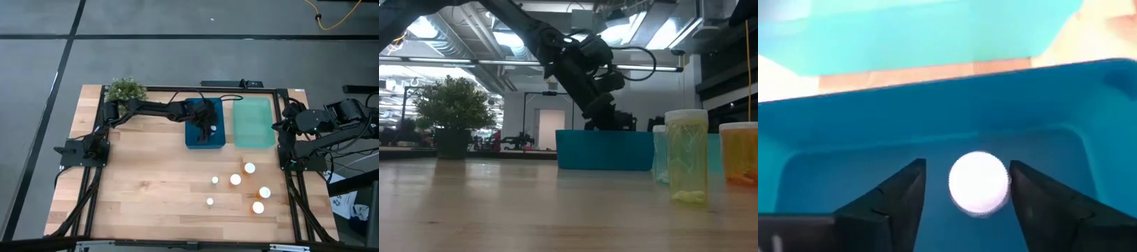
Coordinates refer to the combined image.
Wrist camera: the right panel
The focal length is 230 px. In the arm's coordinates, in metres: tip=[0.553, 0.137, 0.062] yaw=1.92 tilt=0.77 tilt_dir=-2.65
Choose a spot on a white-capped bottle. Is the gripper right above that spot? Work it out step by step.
White-capped bottle: at (979, 183)
Spot straight below the gripper: (968, 171)
Error right in the image ~ 0.005 m
Error up in the image ~ -0.007 m
Image right, in the arm's axes = (cos(yaw), sin(yaw)) = (cos(1.92), sin(1.92)) = (-0.342, 0.940)
Image up, in the arm's axes = (-sin(yaw), cos(yaw)) = (-0.940, -0.342)
Move = error right * image right + error up * image up = 0.005 * (-0.342, 0.940) + (-0.007) * (-0.940, -0.342) = (0.005, 0.007) m
Goal = tip + move = (0.553, 0.137) + (0.005, 0.007) = (0.558, 0.144) m
Length of the move = sqrt(0.005**2 + 0.007**2) = 0.009 m
Lined up (within 0.02 m)? 0.009 < 0.02, so yes
